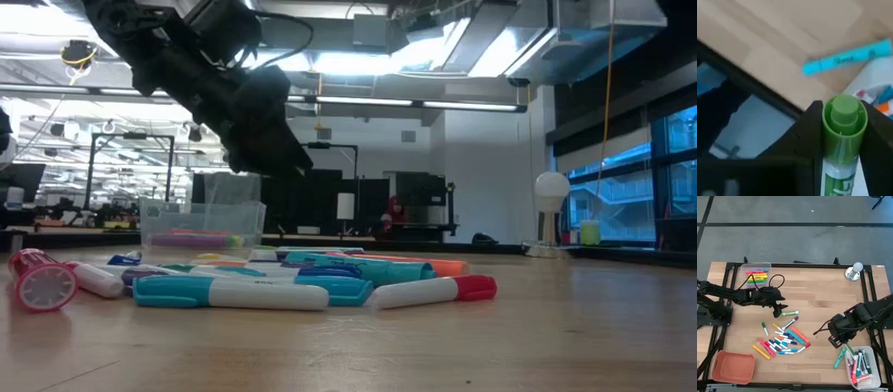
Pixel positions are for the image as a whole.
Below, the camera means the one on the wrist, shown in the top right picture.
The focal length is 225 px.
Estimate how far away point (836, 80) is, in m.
0.32
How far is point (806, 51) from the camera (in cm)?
30.1
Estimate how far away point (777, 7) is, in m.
0.28
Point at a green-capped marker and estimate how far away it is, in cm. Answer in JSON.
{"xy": [843, 118], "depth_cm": 8.3}
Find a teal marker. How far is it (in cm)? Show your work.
Pixel: (848, 58)
Edge pixels: (802, 68), (892, 46)
Size in pixels = sqrt((892 - 802)**2 + (68 - 46)**2) = 93 px
Real size ~ 12.1 cm
Depth = focal length * real size / size in pixels = 225 * 12.1 / 93 = 29.3 cm
